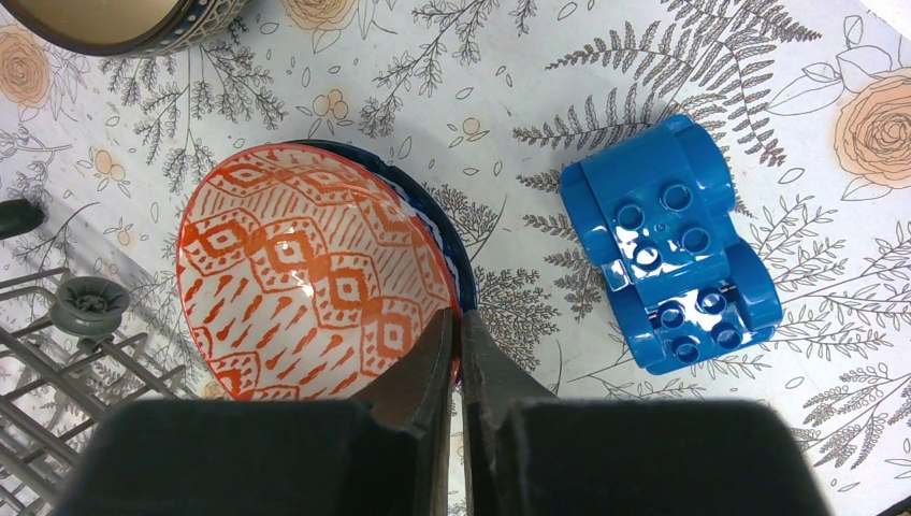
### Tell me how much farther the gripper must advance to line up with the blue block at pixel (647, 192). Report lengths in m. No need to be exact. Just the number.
0.04

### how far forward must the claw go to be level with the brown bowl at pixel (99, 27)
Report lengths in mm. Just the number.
92

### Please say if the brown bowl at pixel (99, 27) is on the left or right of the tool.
left

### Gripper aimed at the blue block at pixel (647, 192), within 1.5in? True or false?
false

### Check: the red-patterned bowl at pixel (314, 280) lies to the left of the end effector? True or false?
true

